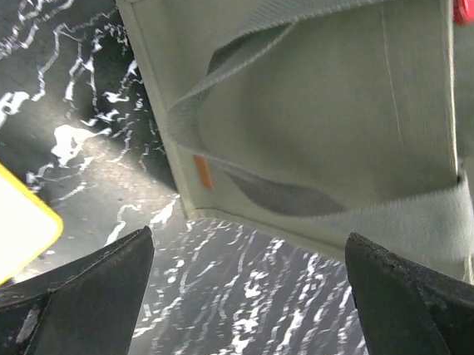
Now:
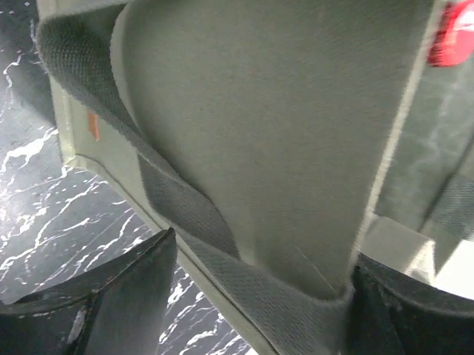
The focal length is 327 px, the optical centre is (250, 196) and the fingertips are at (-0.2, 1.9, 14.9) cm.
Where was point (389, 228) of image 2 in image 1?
out of view
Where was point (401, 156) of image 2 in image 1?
[463, 115]
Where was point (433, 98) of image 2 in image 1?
[471, 57]
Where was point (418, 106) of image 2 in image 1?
[461, 68]
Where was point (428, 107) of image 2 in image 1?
[470, 66]
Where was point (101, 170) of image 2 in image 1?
[219, 213]
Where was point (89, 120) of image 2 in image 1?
[201, 177]
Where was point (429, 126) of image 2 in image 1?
out of view
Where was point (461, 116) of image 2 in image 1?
out of view
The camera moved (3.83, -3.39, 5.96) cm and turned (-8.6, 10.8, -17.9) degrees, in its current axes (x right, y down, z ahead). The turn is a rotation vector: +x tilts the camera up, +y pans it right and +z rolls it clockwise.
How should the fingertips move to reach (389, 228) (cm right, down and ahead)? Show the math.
Same point in image 1: out of view, so can't triangulate
Estimated depth: about 18.6 cm
Right of the camera = (x - centre x) * depth / focal length = (389 - 250) * 18.6 / 327 = 7.9 cm
Down from the camera = (y - centre y) * depth / focal length = (228 - 196) * 18.6 / 327 = 1.8 cm
From the fingertips = (right, down, depth) - fingertips = (7.9, 1.8, 18.6) - (-0.2, 1.9, 14.9) = (8.1, -0.1, 3.7) cm
Is that point where the fingertips would close? no
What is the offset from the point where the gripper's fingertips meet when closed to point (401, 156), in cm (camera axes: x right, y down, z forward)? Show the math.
Same point in image 1: (463, 115)
Lens distortion: small
Without the rotation = (463, 115) rotated by (8.6, -10.8, 17.9) degrees = (410, 129)
Disparity in y = 129 - 156 = -27 px
Pixels from centre = 129 - 196 = -67 px
Depth = (focal length * move down - pixels from centre * move ahead) / disparity = (327 * (-3.39) - (-67) * 5.96) / (-27) = (-1108.53 - (-399.32)) / (-27) = -709.21 / (-27) = 26.3 cm
Right of the camera = (x - centre x) * depth / focal length = (401 - 250) * 26.3 / 327 = 12.1 cm
Down from the camera = (y - centre y) * depth / focal length = (156 - 196) * 26.3 / 327 = -3.2 cm
From the fingertips = (right, down, depth) - fingertips = (12.1, -3.2, 26.3) - (-0.2, 1.9, 14.9) = (12.3, -5.1, 11.4) cm
Is that point where the fingertips would close? no
